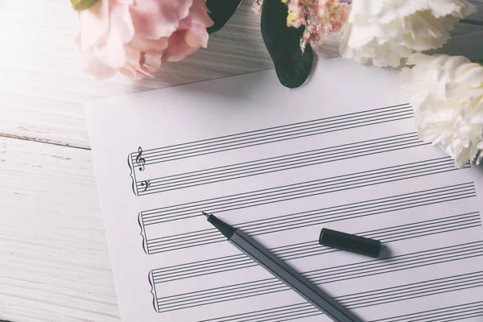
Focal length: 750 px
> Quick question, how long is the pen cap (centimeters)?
3.3 centimetres
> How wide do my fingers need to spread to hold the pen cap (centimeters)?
0.9 centimetres
